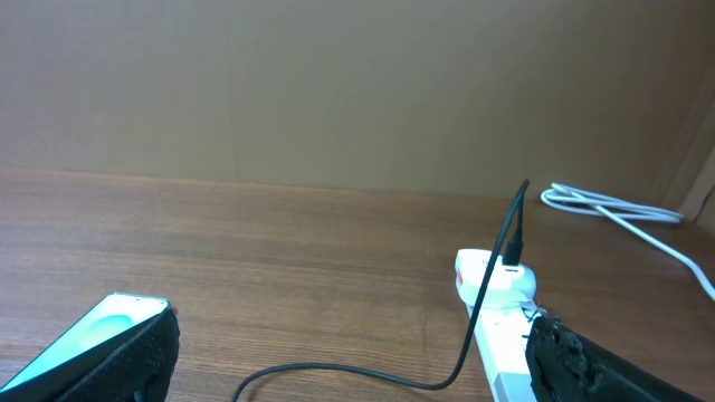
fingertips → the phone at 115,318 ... 328 mm.
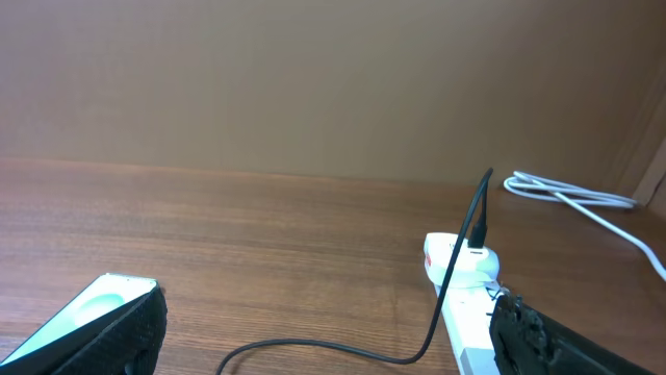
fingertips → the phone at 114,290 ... 333 mm.
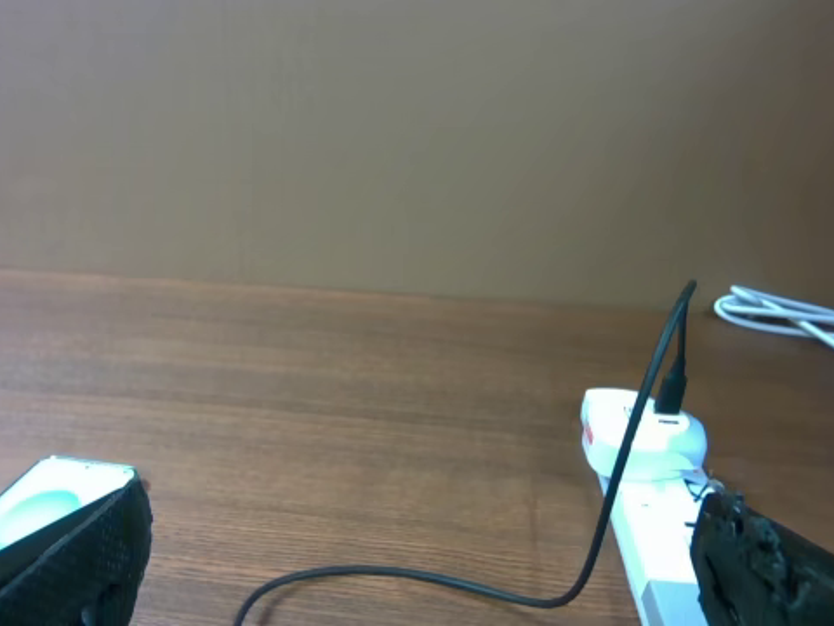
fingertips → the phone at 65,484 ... 333 mm.
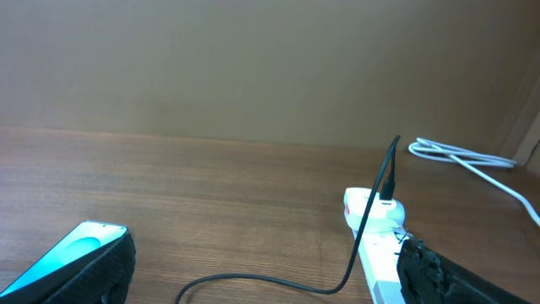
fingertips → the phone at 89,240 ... 328 mm.
